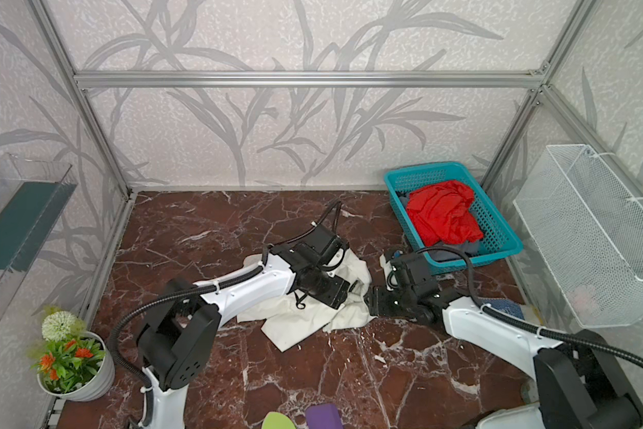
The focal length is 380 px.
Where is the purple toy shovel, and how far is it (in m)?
(325, 421), 0.790 m
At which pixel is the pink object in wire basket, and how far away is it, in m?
(580, 297), 0.757 m
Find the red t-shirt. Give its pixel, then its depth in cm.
(439, 214), 103.1 cm
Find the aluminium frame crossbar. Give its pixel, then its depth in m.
(506, 79), 0.974 m
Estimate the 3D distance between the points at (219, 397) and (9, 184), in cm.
62.8
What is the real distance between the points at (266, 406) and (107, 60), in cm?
91.1
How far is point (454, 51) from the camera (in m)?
0.944
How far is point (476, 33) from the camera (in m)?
0.908
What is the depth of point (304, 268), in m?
0.654
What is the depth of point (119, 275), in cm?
103.6
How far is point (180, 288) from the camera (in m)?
0.513
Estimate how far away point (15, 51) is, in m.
0.791
